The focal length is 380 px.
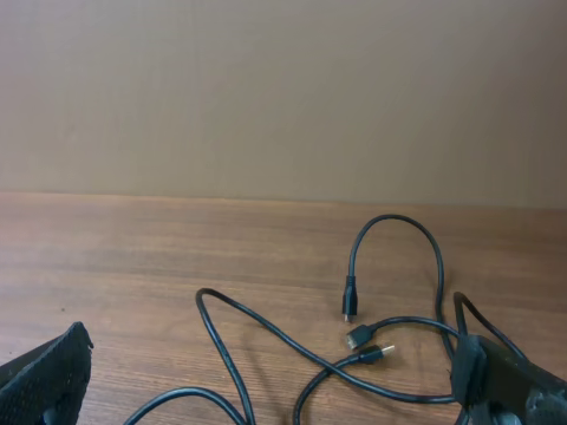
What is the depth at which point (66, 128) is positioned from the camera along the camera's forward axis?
636mm

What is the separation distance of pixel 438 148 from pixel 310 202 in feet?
0.70

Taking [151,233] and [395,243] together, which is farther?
[151,233]

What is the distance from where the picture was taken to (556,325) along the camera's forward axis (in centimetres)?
36.7

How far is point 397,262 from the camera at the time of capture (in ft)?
1.53

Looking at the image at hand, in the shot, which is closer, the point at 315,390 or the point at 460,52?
the point at 315,390

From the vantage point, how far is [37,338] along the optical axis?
1.166ft

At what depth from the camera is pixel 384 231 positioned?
1.766 feet

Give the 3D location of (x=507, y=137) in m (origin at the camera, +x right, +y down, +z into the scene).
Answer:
(0.324, -0.109, 0.556)

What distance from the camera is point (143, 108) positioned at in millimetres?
605

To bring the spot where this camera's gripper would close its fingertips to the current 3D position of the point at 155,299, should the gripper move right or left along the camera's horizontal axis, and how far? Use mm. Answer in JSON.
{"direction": "left", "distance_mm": 135}

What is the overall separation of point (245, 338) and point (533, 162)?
19.46 inches

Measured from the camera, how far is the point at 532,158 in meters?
0.56

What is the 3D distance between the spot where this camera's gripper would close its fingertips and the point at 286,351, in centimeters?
26.1

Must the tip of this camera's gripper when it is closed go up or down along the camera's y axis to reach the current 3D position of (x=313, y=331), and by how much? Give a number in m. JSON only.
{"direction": "down", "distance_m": 0.078}

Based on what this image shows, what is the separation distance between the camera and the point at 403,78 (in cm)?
53.9

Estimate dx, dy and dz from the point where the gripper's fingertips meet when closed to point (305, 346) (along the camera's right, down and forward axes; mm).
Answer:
(21, 86, 251)

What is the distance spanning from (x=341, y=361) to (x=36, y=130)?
633mm

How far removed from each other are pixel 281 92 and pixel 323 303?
0.33m

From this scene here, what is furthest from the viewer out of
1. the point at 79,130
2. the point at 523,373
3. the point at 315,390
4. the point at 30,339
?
the point at 79,130

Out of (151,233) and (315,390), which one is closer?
(315,390)

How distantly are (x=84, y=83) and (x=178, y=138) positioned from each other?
0.17 meters

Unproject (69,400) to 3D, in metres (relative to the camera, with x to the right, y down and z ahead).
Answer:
(-0.048, 0.042, 0.084)

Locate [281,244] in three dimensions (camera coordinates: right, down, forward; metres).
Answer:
(-0.002, 0.043, 0.508)

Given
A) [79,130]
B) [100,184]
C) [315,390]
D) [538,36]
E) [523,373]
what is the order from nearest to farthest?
[523,373] → [315,390] → [538,36] → [79,130] → [100,184]

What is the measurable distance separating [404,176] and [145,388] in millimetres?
467

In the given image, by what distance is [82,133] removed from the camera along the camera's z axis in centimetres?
63.8
